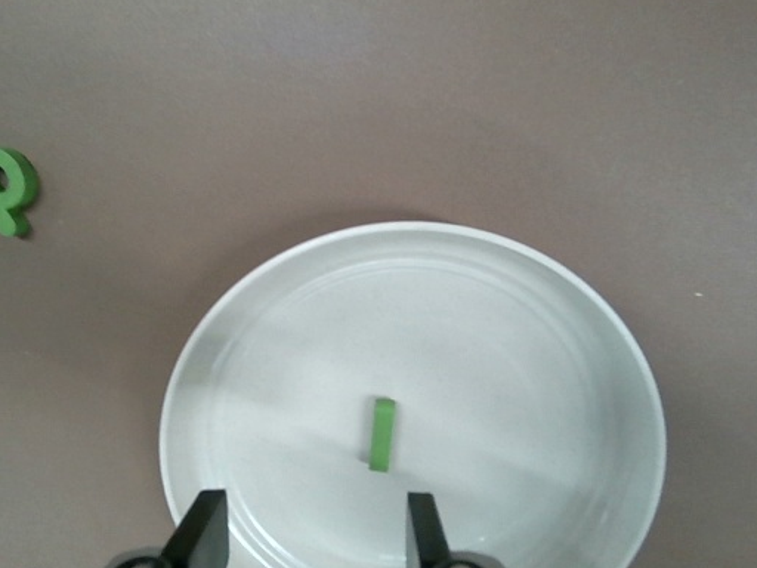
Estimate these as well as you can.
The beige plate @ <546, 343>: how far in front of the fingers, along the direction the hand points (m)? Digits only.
0.066
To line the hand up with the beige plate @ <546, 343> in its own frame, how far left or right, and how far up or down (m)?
right: 0.086, up: 0.041
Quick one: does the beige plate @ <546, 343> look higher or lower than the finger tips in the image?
higher
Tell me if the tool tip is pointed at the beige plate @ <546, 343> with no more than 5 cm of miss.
no
